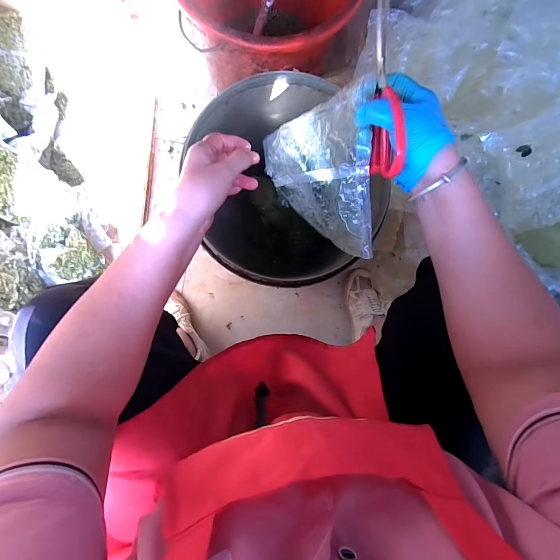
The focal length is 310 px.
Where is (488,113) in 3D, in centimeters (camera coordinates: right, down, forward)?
(37.6, -30.1, 55.5)

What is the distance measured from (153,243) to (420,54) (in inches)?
23.13

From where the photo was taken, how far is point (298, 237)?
74.0cm

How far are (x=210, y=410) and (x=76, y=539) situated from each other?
0.717 feet

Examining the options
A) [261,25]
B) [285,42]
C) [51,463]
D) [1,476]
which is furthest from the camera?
[261,25]

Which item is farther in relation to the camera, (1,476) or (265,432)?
(265,432)

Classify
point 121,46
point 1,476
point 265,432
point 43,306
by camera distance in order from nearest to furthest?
point 1,476, point 265,432, point 43,306, point 121,46

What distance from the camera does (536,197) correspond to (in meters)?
0.562

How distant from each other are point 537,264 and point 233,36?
0.763 meters

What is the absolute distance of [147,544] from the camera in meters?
0.181

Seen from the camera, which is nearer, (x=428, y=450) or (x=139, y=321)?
(x=428, y=450)

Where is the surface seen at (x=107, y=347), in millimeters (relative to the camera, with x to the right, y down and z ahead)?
(-144, 56, 257)

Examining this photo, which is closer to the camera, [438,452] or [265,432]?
[438,452]

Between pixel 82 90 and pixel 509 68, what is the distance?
0.893 meters

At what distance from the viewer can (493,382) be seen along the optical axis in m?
0.283

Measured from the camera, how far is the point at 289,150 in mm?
397

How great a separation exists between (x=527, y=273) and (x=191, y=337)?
0.614 meters

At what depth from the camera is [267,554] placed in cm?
17.5

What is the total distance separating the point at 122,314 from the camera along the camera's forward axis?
265mm

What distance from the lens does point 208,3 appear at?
0.705 m

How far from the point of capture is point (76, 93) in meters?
0.736

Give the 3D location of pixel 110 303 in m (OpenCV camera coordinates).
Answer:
(-0.146, 0.020, 0.263)

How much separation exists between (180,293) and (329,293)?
39.3cm
